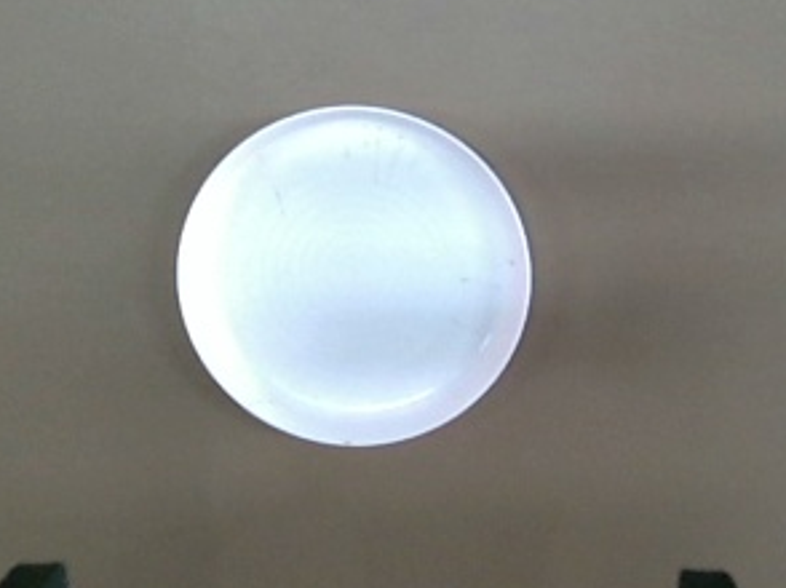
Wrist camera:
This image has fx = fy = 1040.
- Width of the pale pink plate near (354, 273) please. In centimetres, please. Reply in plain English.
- The pale pink plate near (354, 273) has a width of 18.7 centimetres.
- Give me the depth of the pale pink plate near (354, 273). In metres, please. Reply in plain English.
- From the lens, the pale pink plate near (354, 273) is about 0.557 metres away.
